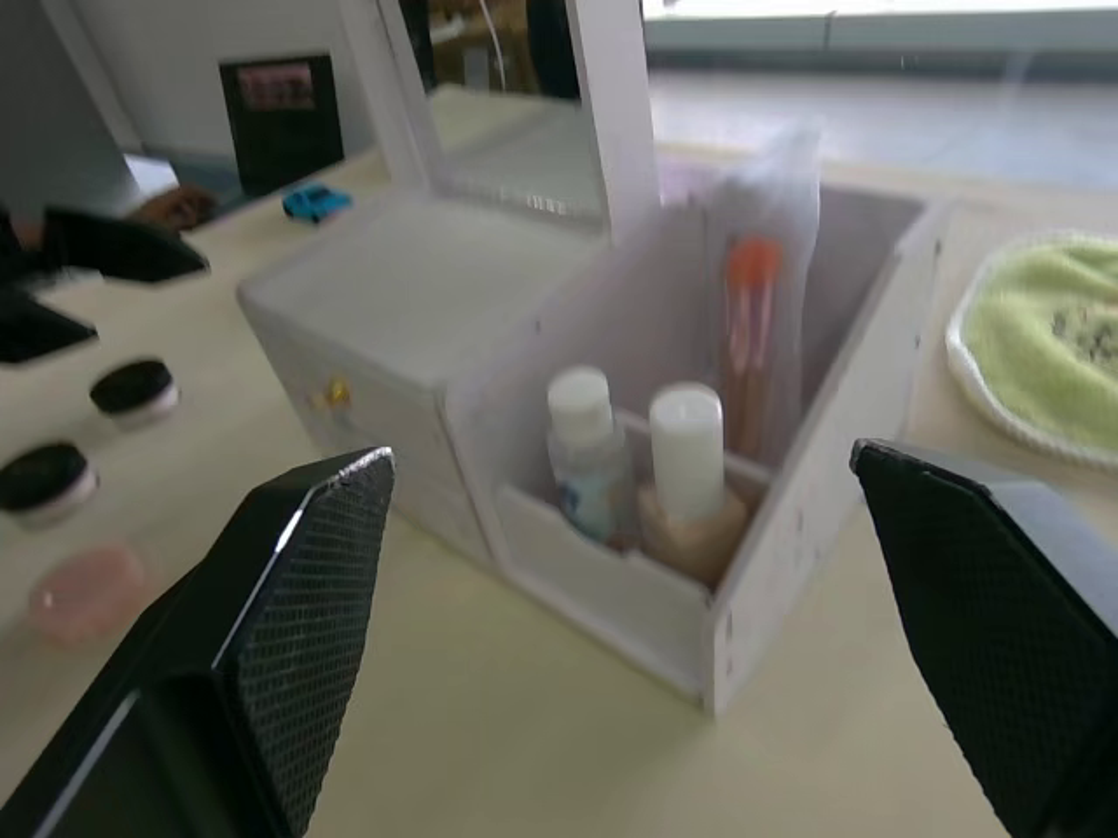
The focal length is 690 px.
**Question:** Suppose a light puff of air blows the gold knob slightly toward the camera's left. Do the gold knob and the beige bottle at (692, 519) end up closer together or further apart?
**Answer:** further apart

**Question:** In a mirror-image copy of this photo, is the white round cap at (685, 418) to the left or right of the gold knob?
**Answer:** left

